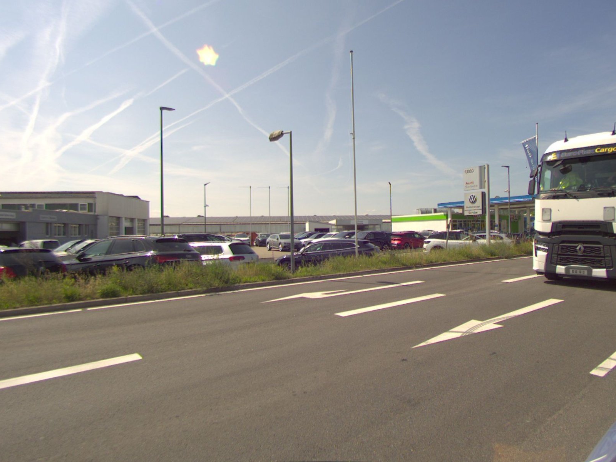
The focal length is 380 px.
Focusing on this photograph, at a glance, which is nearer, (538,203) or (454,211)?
(538,203)

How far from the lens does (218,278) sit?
9.07 m

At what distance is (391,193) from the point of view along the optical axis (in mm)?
54346

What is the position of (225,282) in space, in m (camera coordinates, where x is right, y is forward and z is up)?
(-1.93, 9.17, -1.18)

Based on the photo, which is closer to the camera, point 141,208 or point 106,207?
point 106,207

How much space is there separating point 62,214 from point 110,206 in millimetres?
8442

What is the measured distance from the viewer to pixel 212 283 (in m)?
8.76

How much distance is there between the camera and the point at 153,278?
8.54 meters

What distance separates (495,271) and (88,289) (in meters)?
11.3

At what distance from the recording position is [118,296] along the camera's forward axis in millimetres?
7816

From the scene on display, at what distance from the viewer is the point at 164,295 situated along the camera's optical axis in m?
8.22

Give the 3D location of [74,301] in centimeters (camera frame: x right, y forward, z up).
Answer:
(-435, 737, -126)

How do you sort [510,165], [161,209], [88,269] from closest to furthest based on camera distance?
[88,269] → [161,209] → [510,165]

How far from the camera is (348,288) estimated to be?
29.8 feet

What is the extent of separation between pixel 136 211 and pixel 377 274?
54691 mm

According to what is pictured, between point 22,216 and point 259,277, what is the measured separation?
35.6 m

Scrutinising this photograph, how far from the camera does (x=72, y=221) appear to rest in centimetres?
4362

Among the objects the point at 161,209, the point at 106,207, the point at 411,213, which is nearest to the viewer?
the point at 161,209

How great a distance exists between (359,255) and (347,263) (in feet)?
3.21

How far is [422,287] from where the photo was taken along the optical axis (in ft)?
30.1

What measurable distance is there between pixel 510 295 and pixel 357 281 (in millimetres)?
3765

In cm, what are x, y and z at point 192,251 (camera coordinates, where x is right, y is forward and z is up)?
(-305, 1032, -53)

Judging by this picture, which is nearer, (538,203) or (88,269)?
(88,269)
